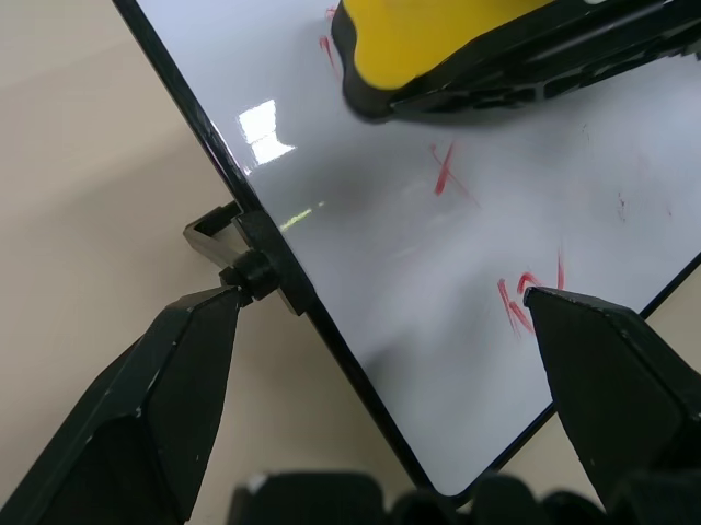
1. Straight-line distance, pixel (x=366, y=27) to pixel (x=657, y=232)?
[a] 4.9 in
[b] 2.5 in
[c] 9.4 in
[a] 4.9 in
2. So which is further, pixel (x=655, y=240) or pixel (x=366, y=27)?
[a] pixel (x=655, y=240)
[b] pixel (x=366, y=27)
[a] pixel (x=655, y=240)
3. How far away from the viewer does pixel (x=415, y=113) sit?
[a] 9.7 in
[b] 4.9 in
[b] 4.9 in
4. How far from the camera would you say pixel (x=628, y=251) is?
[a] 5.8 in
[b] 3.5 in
[a] 5.8 in
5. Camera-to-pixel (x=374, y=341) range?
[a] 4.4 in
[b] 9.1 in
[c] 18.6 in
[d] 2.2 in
[a] 4.4 in
